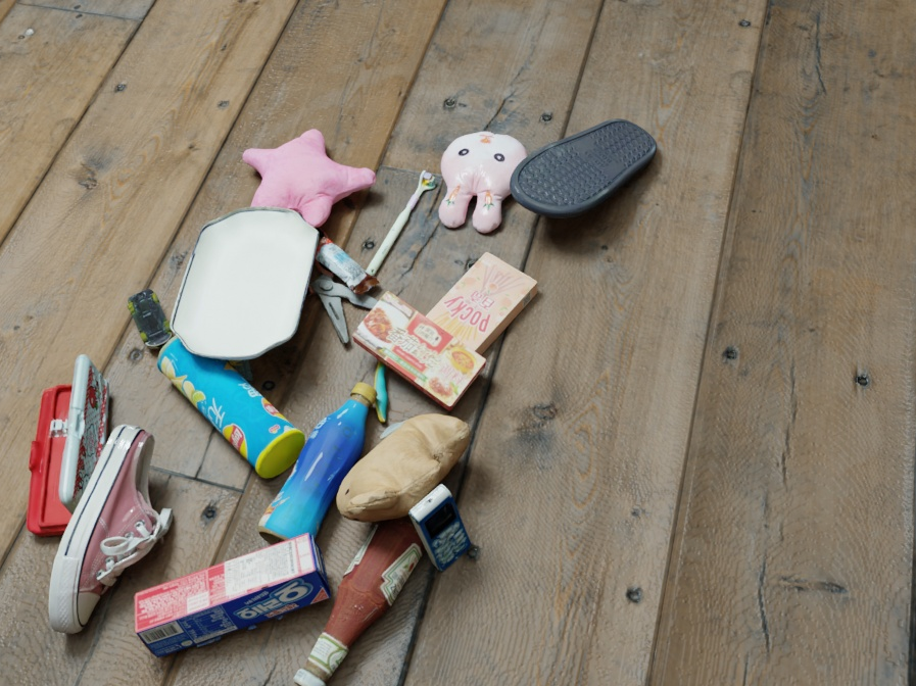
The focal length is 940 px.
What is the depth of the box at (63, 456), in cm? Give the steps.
Opposite edges: (87, 356), (48, 536)
True size parallel to the image plane ~ 22.2 cm
Apparent size = sqrt((87 - 48)**2 + (536 - 356)**2) = 184 px
Depth = focal length * true size / apparent size = 940 * 22.2 / 184 = 113.4 cm
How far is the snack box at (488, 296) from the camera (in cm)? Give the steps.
Opposite edges: (516, 268), (453, 336)
True size parallel to the image plane ~ 11.9 cm
Apparent size = sqrt((516 - 453)**2 + (336 - 268)**2) = 93 px
Depth = focal length * true size / apparent size = 940 * 11.9 / 93 = 120.3 cm
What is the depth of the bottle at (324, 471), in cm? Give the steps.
Opposite edges: (369, 384), (278, 540)
True size parallel to the image plane ~ 21.1 cm
Apparent size = sqrt((369 - 278)**2 + (540 - 384)**2) = 181 px
Depth = focal length * true size / apparent size = 940 * 21.1 / 181 = 109.6 cm
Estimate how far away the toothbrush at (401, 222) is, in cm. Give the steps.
Opposite edges: (432, 173), (373, 276)
True size parallel to the image plane ~ 16.3 cm
Apparent size = sqrt((432 - 373)**2 + (276 - 173)**2) = 119 px
Depth = focal length * true size / apparent size = 940 * 16.3 / 119 = 128.8 cm
